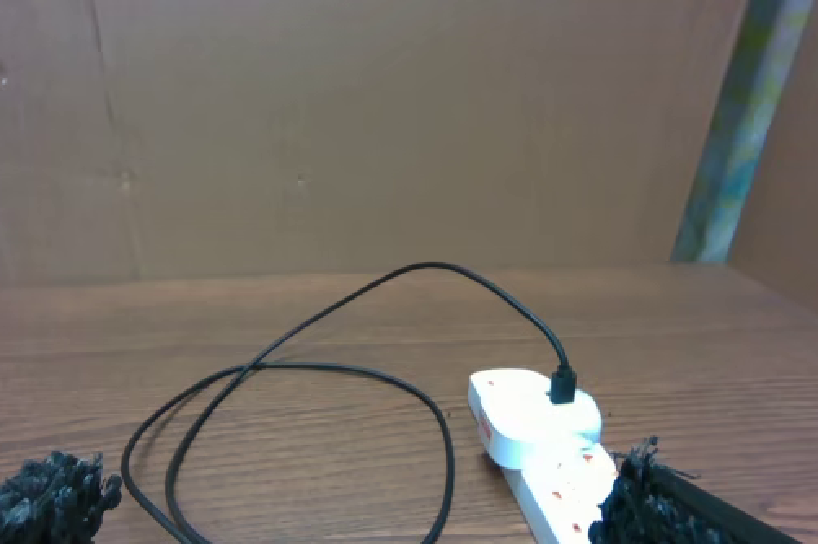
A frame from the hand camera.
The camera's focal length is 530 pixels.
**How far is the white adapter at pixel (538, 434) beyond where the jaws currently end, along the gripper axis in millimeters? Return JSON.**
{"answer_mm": 173}

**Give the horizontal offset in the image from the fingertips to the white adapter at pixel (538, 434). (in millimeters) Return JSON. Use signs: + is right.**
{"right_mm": 103}

